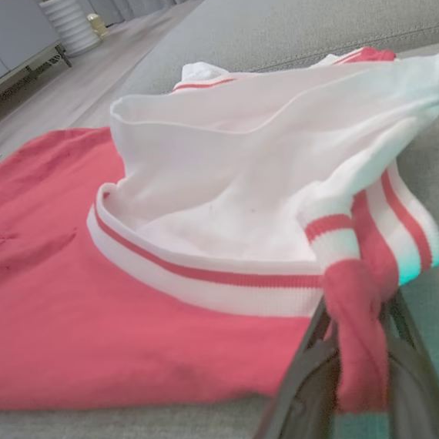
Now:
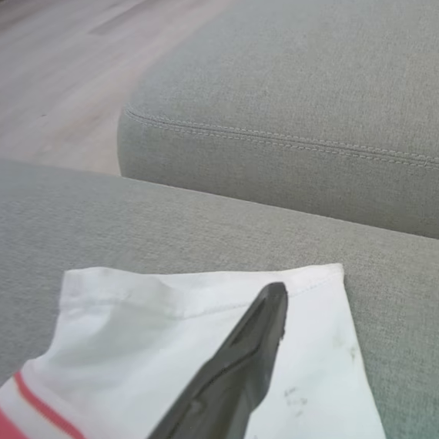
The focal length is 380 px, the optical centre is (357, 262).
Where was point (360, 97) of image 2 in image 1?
[281, 29]
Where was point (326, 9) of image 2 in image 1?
out of view
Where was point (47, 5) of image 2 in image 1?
[20, 128]
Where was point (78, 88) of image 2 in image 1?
hidden
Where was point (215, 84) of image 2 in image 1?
[176, 63]
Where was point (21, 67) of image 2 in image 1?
hidden
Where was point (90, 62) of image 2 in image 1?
hidden
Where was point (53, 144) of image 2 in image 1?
hidden
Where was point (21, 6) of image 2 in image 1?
out of view
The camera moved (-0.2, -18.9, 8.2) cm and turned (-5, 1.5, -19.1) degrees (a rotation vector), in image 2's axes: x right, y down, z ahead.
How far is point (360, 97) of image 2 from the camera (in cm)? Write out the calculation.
Same point in image 1: (281, 29)
Lens distortion: small
Without the rotation = (281, 29) rotated by (5, -1.5, 19.1) degrees = (357, -35)
Disparity in y = -35 - 97 = -132 px
Pixels from centre = -35 - 262 = -297 px
Depth = (focal length * move down - pixels from centre * move ahead) / disparity = (380 * (-18.9) - (-297) * 8.2) / (-132) = (-7182 - (-2435.4)) / (-132) = -4746.6 / (-132) = 36.0 cm
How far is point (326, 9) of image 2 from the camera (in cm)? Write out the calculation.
Same point in image 1: out of view, so can't triangulate
Estimated depth: about 45.1 cm
